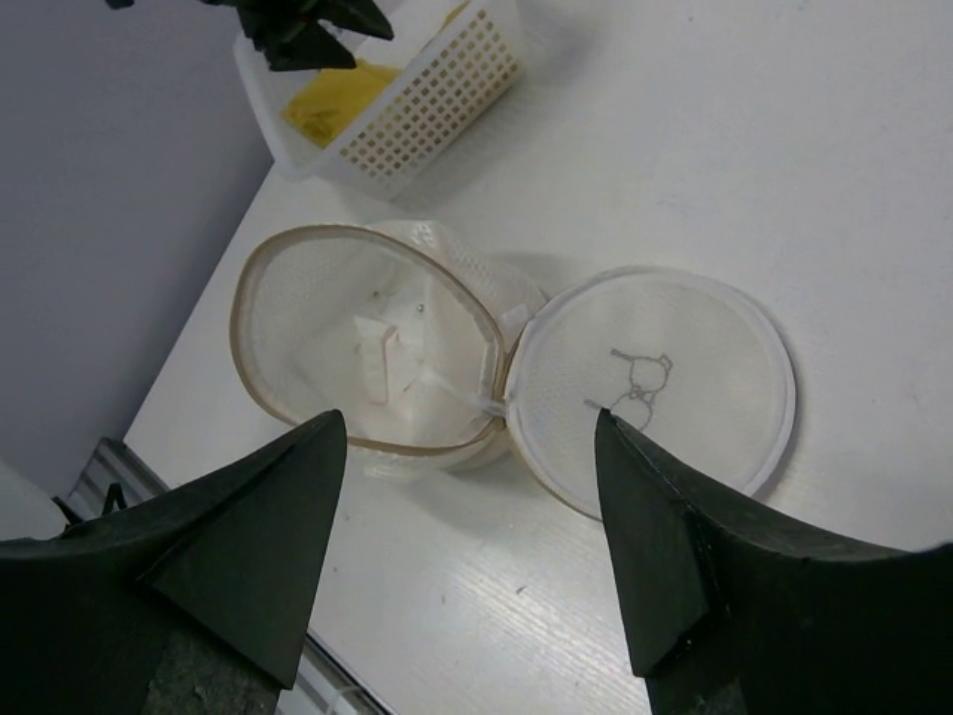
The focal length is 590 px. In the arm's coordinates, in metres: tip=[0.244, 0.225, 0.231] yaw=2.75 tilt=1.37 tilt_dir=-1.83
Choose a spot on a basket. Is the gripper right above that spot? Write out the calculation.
Basket: at (457, 70)
Going straight down, the gripper lands at: (704, 543)
Offset right in the image ≈ -0.122 m
Offset up in the image ≈ 0.376 m
Image right, in the arm's axes = (cos(yaw), sin(yaw)) = (cos(2.75), sin(2.75)) = (-0.924, 0.382)
Image up, in the arm's axes = (-sin(yaw), cos(yaw)) = (-0.382, -0.924)
Move = offset right × image right + offset up × image up = -0.122 × (-0.924, 0.382) + 0.376 × (-0.382, -0.924) = (-0.031, -0.394) m
Target = tip + move = (0.244, 0.225) + (-0.031, -0.394) = (0.213, -0.169) m
Length of the move = √((-0.031)² + (-0.394)²) = 0.395 m
Lined up (within 0.02 m)? 0.395 ≥ 0.02, so no
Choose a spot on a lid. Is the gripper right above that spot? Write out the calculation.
Lid: at (666, 349)
Going straight down, the gripper lands at: (704, 543)
Offset right in the image ≈ -0.002 m
Offset up in the image ≈ 0.113 m
Image right, in the arm's axes = (cos(yaw), sin(yaw)) = (cos(2.75), sin(2.75)) = (-0.924, 0.382)
Image up, in the arm's axes = (-sin(yaw), cos(yaw)) = (-0.382, -0.924)
Move = offset right × image right + offset up × image up = -0.002 × (-0.924, 0.382) + 0.113 × (-0.382, -0.924) = (-0.041, -0.105) m
Target = tip + move = (0.244, 0.225) + (-0.041, -0.105) = (0.203, 0.120) m
Length of the move = √((-0.041)² + (-0.105)²) = 0.113 m
Lined up (within 0.02 m)? 0.113 ≥ 0.02, so no
